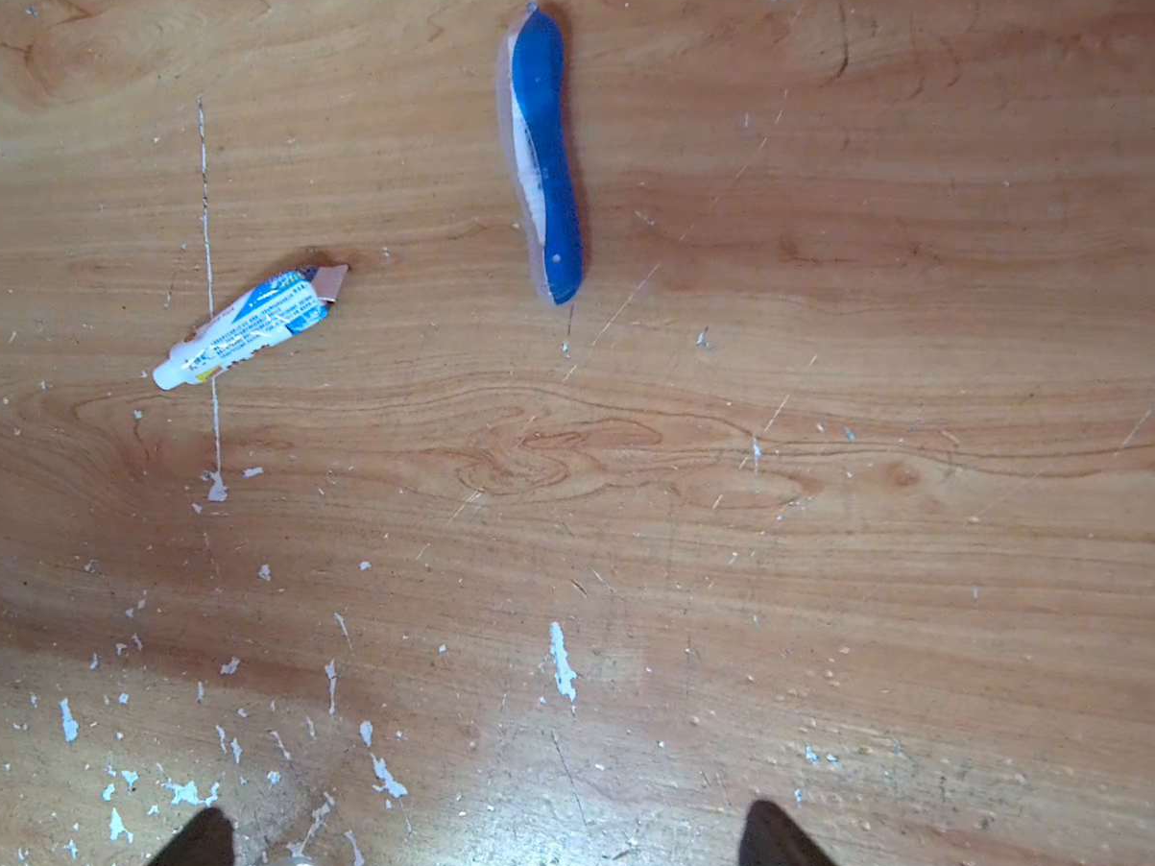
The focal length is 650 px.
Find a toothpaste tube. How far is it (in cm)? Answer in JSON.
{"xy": [282, 308], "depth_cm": 27.3}
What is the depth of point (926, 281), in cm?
21.9
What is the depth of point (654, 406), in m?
0.244
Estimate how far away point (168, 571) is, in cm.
30.8
